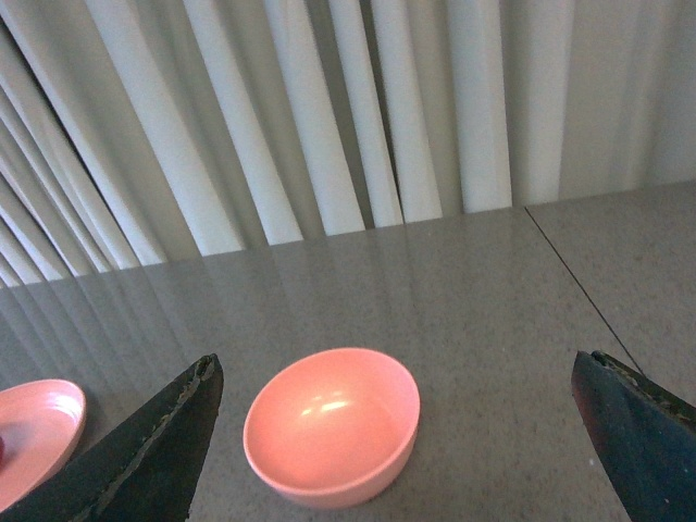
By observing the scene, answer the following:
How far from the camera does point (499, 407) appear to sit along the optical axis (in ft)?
1.19

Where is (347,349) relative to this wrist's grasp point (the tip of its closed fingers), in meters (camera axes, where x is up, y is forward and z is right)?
(-0.051, 0.285, -0.009)

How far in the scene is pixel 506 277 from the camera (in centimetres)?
51.9

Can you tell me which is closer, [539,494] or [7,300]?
[539,494]

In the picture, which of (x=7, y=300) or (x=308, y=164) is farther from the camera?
(x=7, y=300)

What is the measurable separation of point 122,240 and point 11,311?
0.21 metres

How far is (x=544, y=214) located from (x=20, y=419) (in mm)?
709

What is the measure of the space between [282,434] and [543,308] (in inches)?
11.65

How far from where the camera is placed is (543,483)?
0.984ft

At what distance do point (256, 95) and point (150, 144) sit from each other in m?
0.19

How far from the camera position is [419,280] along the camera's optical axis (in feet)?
1.82

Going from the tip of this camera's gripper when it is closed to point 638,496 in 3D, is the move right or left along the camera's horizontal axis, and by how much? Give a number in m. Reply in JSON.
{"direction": "right", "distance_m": 0.047}

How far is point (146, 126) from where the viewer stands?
2.145 feet

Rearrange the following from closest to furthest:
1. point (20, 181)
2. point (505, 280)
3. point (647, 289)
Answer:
point (647, 289), point (505, 280), point (20, 181)

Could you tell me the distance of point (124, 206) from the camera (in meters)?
0.73

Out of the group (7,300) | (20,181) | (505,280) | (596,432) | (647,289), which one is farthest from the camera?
(7,300)

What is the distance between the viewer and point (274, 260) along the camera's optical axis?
0.68 meters

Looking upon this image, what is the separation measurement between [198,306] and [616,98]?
67.2cm

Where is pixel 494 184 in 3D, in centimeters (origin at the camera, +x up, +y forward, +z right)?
(12.7, 67.0, 22.6)

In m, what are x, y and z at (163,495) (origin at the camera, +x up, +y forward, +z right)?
(-0.040, 0.076, -0.033)

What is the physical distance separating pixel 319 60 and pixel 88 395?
0.52 metres

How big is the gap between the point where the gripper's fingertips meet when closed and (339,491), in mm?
203

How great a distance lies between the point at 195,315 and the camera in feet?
1.95

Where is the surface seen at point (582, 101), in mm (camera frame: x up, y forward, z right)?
(237, 618, 336)

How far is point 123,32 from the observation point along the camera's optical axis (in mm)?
583

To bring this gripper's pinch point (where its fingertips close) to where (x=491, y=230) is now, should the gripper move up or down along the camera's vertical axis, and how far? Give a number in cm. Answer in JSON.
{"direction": "up", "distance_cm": 7.5}

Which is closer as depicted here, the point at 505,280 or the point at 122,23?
the point at 505,280
